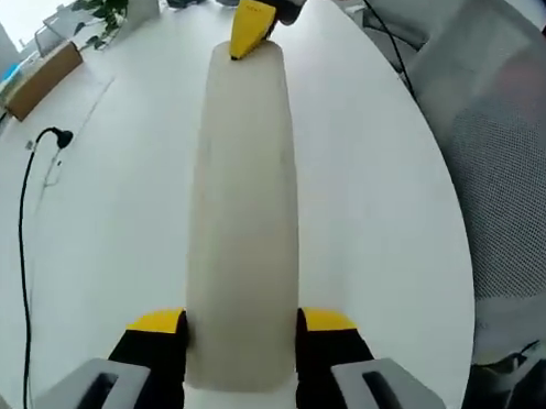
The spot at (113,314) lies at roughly 17.3 centimeters from the camera.
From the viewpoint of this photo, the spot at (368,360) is 6.4 centimeters away.
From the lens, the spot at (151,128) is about 27.7 centimeters away.
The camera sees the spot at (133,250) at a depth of 20.4 centimeters.
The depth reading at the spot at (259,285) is 9.8 centimeters.
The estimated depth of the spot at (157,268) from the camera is 19.7 centimeters.
